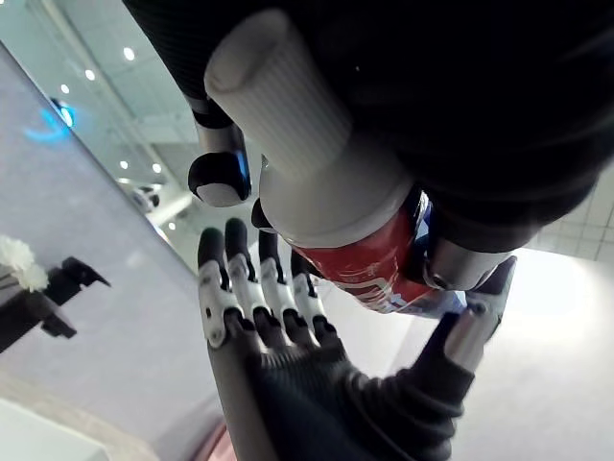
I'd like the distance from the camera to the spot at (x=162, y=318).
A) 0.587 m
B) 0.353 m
A) 0.587 m
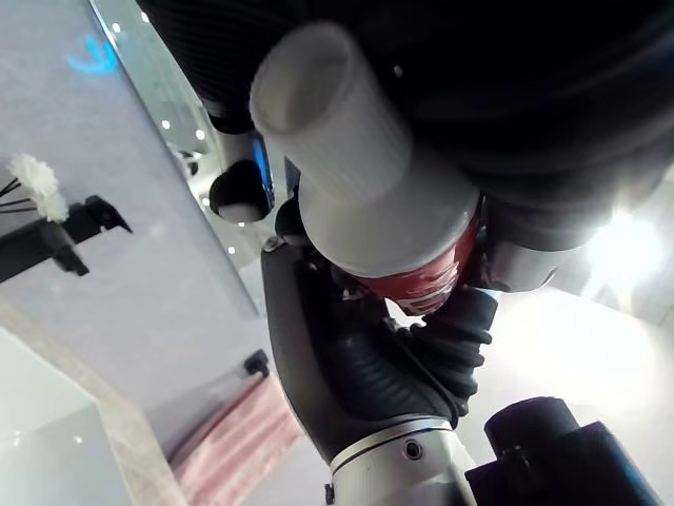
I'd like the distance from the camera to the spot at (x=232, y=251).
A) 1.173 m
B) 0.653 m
B) 0.653 m
